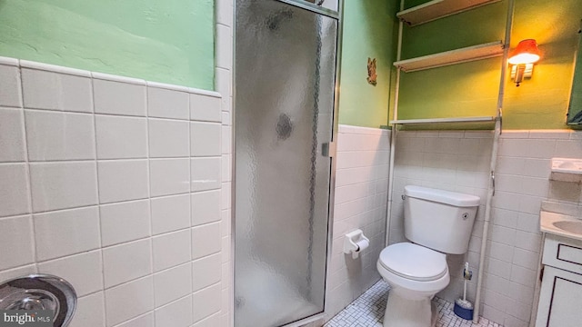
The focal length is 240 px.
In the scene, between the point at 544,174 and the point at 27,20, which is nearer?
the point at 27,20

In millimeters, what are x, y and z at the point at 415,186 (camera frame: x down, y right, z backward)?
(171, 913, -1751)

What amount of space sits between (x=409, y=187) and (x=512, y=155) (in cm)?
60

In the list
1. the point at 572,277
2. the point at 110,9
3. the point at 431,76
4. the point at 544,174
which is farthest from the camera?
the point at 431,76

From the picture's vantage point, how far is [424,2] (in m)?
1.73

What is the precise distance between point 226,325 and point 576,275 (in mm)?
1493

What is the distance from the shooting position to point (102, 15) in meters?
0.63

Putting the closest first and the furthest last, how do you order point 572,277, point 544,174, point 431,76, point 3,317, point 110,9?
point 3,317
point 110,9
point 572,277
point 544,174
point 431,76

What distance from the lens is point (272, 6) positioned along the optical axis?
109 centimetres

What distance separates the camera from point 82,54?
0.61 metres

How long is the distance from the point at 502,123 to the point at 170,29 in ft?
6.01

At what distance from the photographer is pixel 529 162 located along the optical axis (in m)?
1.38

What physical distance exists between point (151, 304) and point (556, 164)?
199 centimetres

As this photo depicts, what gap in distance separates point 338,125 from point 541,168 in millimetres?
1165

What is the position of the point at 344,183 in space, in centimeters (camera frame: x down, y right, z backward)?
(12, 34, -152)

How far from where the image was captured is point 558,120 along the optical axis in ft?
4.28

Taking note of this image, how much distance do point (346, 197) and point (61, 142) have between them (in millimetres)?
1361

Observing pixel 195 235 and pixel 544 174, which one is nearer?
pixel 195 235

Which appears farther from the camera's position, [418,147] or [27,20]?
[418,147]

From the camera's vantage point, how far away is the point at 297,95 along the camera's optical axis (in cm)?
126

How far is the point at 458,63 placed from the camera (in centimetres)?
162

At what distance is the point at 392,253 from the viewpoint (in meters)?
1.48

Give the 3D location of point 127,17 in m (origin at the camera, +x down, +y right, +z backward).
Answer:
(-0.41, -0.46, -0.67)
